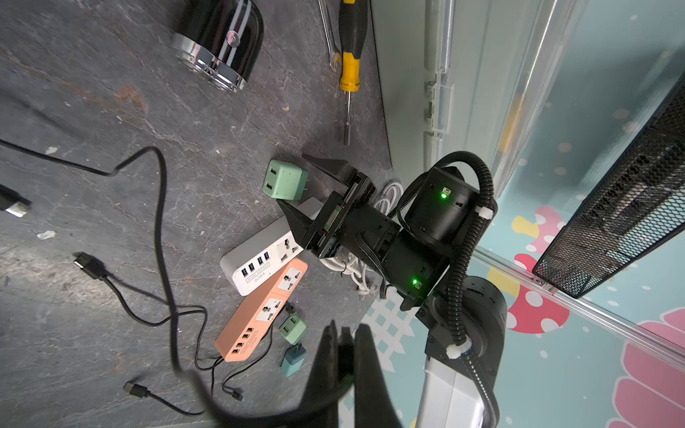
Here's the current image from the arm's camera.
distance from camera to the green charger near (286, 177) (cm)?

Roughly 29.0 centimetres from the viewpoint.

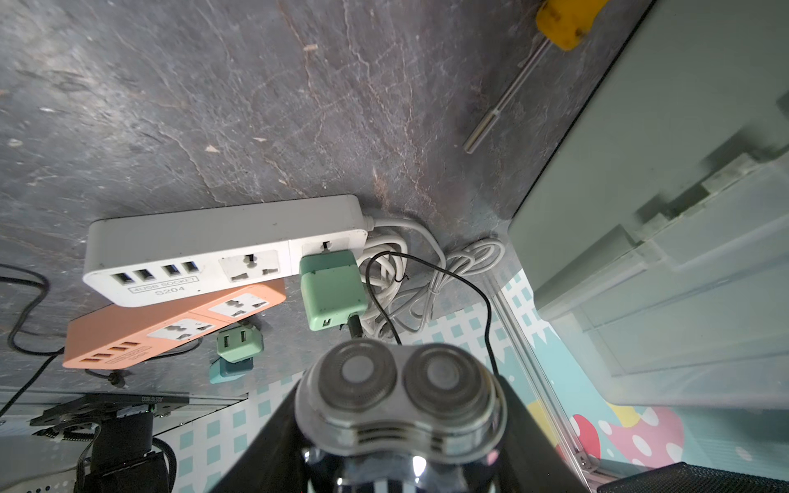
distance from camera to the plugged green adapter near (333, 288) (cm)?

Roughly 19.4 centimetres from the viewpoint.

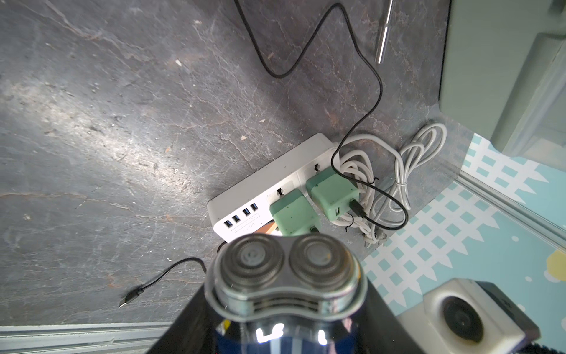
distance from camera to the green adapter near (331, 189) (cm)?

Roughly 21.2 centimetres from the viewpoint.

